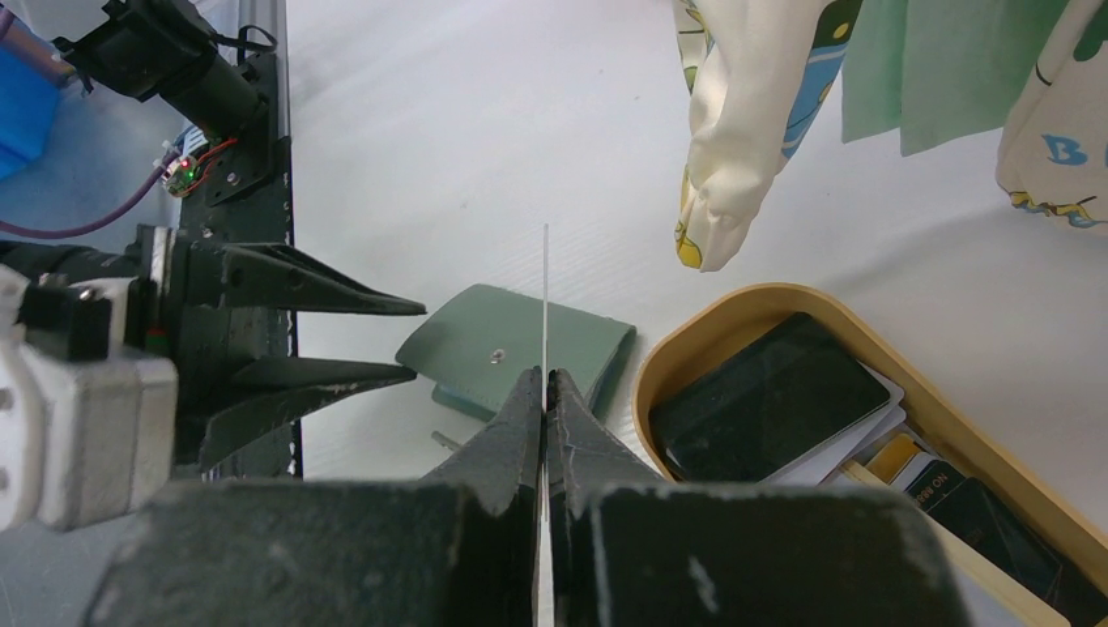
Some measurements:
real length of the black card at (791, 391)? close to 8.9 cm
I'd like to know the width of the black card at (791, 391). The black card at (791, 391): about 5.1 cm.
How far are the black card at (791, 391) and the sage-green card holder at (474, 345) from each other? I get 15.8 cm.
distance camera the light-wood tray 25.7 cm or so.
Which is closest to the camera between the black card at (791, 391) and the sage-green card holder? The black card is nearer the lens.
